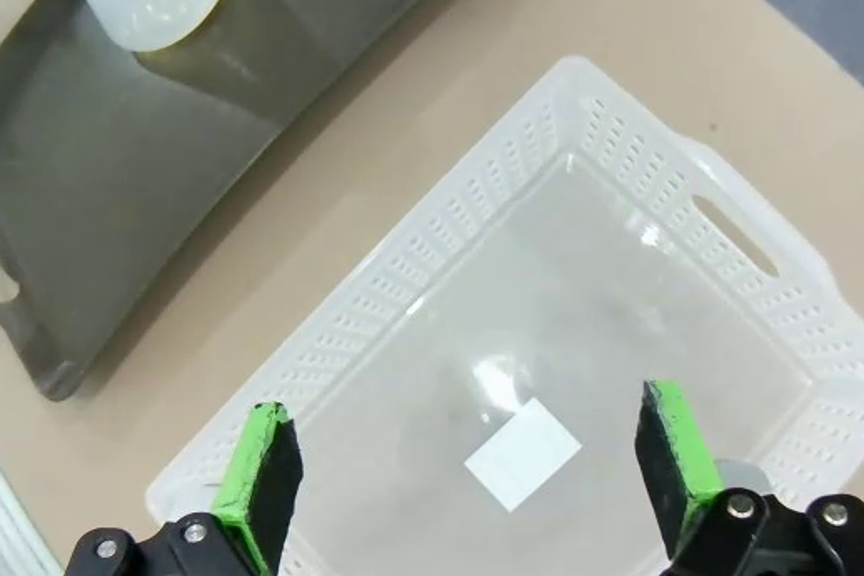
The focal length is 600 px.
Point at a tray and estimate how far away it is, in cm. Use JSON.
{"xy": [592, 254], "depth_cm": 30.8}
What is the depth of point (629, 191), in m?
0.302
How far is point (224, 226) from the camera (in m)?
0.344
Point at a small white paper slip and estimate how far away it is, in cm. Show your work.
Pixel: (529, 449)
Edges: (487, 489), (558, 421)
Size in pixels = √((558 - 487)² + (489 - 421)²) = 98 px
Real size ≈ 5.2 cm
Depth = focal length × real size / size in pixels = 600 × 5.2 / 98 = 31.8 cm
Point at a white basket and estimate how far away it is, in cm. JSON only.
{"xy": [577, 119], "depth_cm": 28.6}
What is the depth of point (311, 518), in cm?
31.1
